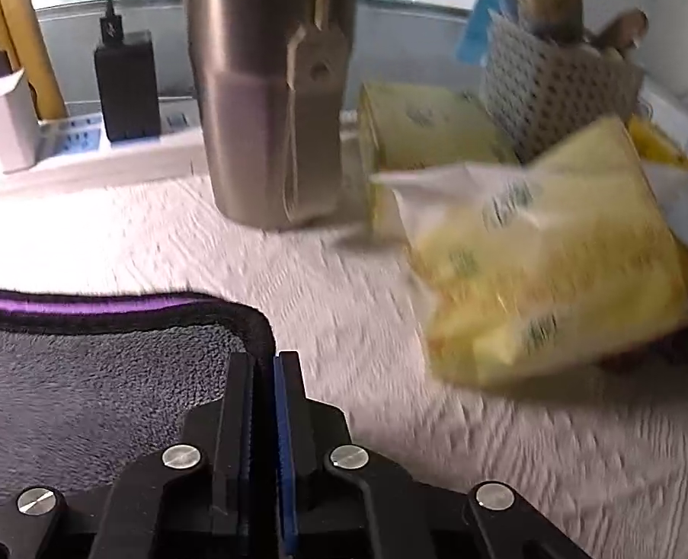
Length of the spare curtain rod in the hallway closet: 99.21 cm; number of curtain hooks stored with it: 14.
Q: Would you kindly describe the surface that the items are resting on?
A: They are resting on a surface covered with a pale, wrinkled, textured cloth.
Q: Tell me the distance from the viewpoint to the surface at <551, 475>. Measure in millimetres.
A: 180mm
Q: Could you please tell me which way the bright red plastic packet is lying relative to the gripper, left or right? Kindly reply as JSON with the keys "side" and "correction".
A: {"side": "right", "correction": "The plastic packet is yellow, not bright red."}
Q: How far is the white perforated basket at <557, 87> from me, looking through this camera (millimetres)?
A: 261mm
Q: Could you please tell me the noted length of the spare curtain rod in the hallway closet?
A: The spare curtain rod in the hallway closet is noted as 99.21 cm long.
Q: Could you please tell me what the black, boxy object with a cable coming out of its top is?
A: It appears to be a black power adapter plugged into a power strip.
